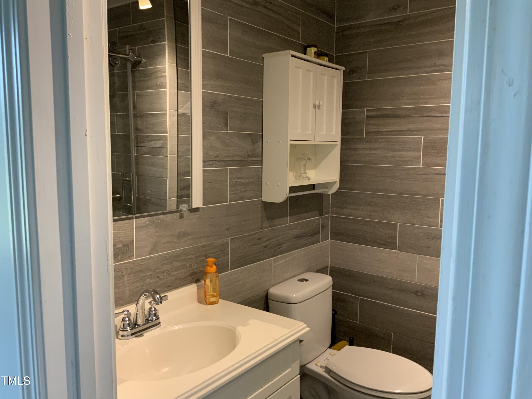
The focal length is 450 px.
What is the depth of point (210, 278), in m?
1.744
